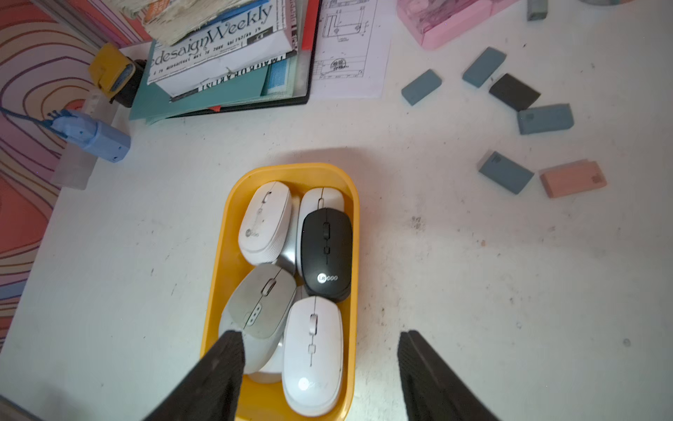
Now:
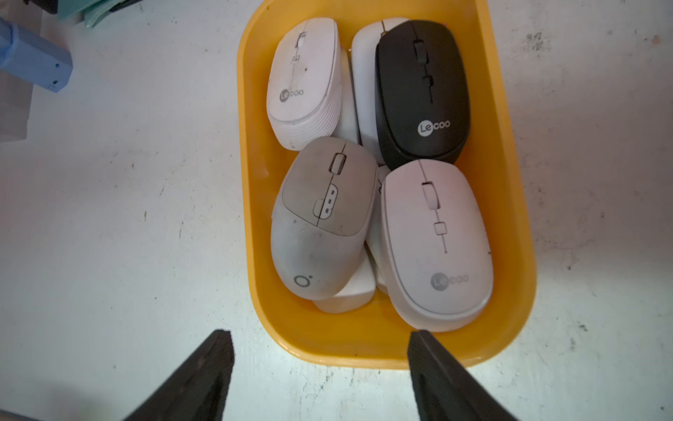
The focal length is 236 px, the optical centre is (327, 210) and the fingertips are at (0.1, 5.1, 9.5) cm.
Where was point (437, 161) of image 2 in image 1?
[326, 299]
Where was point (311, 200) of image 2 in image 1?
[244, 311]
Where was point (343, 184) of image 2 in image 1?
[266, 303]
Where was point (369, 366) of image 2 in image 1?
out of view
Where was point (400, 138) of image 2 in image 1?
[308, 279]
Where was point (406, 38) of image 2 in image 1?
[320, 219]
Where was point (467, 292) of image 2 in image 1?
[319, 394]
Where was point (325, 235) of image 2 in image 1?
[247, 336]
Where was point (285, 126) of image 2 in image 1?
[246, 252]
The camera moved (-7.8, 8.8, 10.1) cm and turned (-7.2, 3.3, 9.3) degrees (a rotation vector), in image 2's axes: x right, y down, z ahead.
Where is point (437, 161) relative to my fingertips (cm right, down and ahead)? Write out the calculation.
Match in image 1: (326, 299)
Lens distortion: small
With the camera's turn undone = (326, 299) rotated by (7.2, -3.3, -9.3) degrees = (324, 267)
Disparity in x = 324 - 437 = -113 px
Pixels from centre = 324 - 327 = -3 px
Depth = (focal length * move right - pixels from centre * move ahead) / disparity = (236 * (-7.8) - (-3) * 10.1) / (-113) = (-1840.8 - (-30.3)) / (-113) = -1810.5 / (-113) = 16.0 cm
Right of the camera ~ 7.5 cm
Down from the camera ~ -3.1 cm
From the fingertips = (right, down, depth) - fingertips = (7.5, -3.1, 16.0) - (0.1, 5.1, 9.5) = (7.4, -8.2, 6.5) cm
Is that point where the fingertips would close? no
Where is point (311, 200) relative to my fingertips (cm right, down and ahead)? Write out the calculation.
Match in image 1: (244, 311)
Lens distortion: small, but non-square pixels can throw off triangulation
Depth by eye ~ 15.6 cm
Right of the camera = (x - centre x) * depth / focal length = (311 - 327) * 15.6 / 236 = -1.1 cm
Down from the camera = (y - centre y) * depth / focal length = (200 - 210) * 15.6 / 236 = -0.7 cm
From the fingertips = (right, down, depth) - fingertips = (-1.1, -0.7, 15.6) - (0.1, 5.1, 9.5) = (-1.2, -5.8, 6.1) cm
Is that point where the fingertips would close? no
